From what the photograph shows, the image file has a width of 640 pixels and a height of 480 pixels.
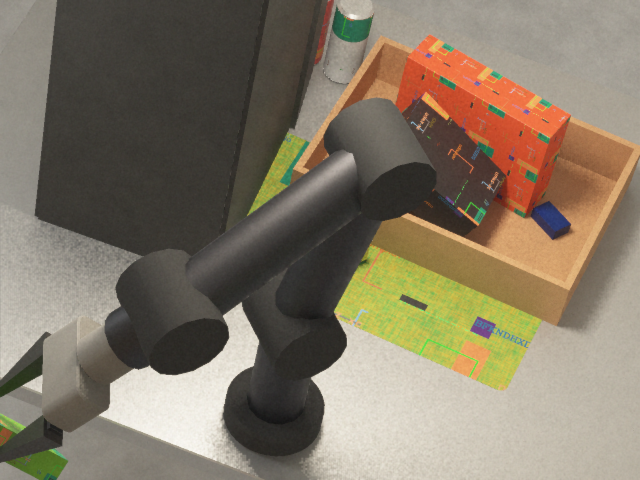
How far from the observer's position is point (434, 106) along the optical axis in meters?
3.411

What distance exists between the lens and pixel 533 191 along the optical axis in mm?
3415

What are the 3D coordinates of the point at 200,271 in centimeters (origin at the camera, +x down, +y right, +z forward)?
(3.4, -13.1, 276.1)

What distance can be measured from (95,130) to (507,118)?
565 mm

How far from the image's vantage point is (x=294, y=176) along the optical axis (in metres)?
3.359

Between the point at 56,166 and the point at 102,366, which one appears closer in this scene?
the point at 102,366

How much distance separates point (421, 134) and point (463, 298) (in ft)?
0.746

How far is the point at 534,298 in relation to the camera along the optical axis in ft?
10.899

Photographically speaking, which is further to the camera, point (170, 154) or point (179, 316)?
point (170, 154)

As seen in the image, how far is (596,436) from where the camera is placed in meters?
3.228

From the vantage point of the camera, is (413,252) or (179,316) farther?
(413,252)

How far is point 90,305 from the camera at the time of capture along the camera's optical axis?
3.242m

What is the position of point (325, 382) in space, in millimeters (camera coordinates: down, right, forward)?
(182, 7, 3218)

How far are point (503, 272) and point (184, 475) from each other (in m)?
0.830

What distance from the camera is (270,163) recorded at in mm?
3433

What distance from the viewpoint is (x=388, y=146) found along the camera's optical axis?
9.180 feet

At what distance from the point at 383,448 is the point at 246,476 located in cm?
18.1

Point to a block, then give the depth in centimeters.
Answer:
(550, 220), 343.5 centimeters
